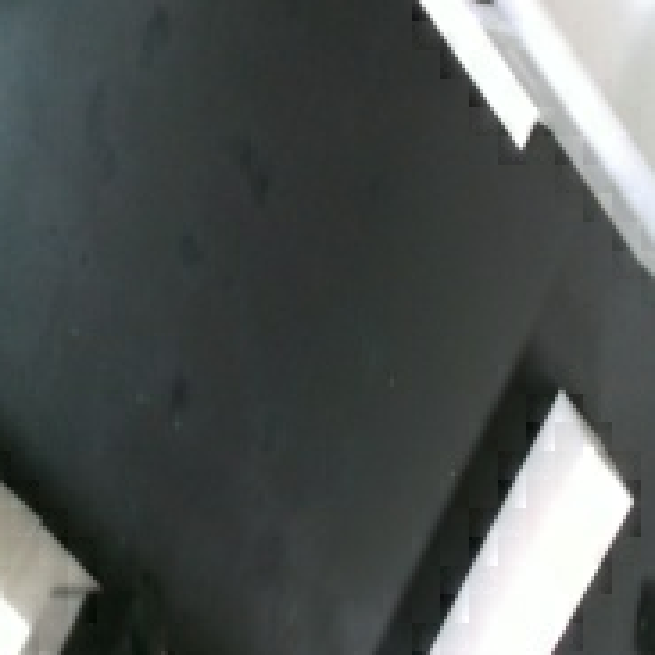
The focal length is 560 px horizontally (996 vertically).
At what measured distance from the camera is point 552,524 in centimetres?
19.9

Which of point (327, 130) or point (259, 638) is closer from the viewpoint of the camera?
point (327, 130)

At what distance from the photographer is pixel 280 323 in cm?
22.1

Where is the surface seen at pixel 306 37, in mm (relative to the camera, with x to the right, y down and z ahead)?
(-8, -58, 202)

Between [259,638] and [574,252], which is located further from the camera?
[259,638]

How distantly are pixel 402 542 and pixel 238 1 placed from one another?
13.5 cm

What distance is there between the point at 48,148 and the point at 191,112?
5.3cm

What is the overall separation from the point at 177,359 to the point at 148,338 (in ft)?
0.038

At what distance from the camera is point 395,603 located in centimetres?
23.9

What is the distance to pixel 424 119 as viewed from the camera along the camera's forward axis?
20.5cm

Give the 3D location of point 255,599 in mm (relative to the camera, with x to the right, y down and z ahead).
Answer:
(-30, 65, 242)

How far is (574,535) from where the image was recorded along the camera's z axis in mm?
198

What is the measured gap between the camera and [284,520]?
0.772ft

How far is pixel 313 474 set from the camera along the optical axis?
0.231m

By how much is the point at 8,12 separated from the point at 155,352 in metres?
0.084

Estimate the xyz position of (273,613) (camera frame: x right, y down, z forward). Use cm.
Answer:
(-2.3, 6.9, 24.3)

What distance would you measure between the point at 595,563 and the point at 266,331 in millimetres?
131

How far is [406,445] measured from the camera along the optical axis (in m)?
0.227

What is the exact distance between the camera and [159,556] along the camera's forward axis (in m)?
0.241

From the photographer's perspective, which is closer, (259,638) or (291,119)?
(291,119)

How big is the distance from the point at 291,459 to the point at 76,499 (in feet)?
0.289
